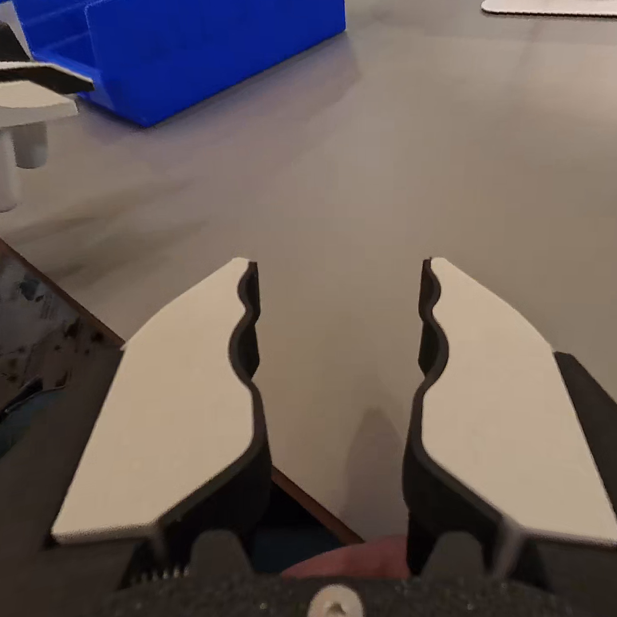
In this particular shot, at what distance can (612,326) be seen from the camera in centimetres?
18.0

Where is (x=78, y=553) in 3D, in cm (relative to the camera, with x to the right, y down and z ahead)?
(-2.9, 3.1, 6.2)

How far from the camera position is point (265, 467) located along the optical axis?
0.255 feet

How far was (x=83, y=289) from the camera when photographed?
28.1 cm

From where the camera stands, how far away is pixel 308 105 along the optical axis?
39.8 centimetres

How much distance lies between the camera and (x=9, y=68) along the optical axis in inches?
10.36

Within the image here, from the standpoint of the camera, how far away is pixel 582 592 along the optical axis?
0.05m

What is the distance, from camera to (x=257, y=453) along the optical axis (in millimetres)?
72

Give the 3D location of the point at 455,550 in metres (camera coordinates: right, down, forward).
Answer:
(0.019, 0.031, 0.058)

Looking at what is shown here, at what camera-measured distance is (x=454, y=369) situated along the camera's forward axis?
0.09 m

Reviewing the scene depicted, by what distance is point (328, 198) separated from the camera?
292 millimetres
